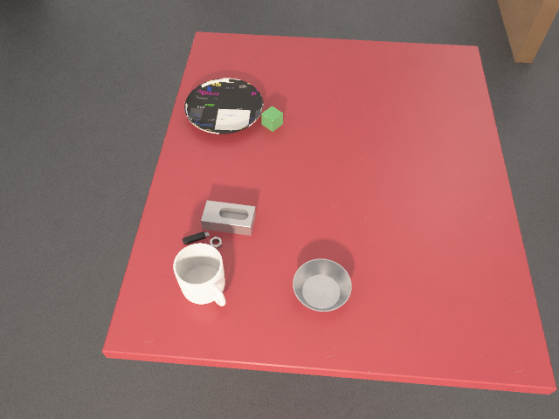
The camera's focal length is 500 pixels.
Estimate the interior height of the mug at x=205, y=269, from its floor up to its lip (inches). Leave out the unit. 2.5
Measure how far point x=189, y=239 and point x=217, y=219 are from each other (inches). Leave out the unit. 2.3
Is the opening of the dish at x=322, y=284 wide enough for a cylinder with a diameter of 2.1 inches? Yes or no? Yes.
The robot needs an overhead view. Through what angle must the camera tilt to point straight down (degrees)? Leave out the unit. 35
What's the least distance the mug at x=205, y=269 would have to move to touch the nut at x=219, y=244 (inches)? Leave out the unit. 1.2
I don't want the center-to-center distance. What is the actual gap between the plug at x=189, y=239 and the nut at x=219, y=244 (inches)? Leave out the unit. 0.5
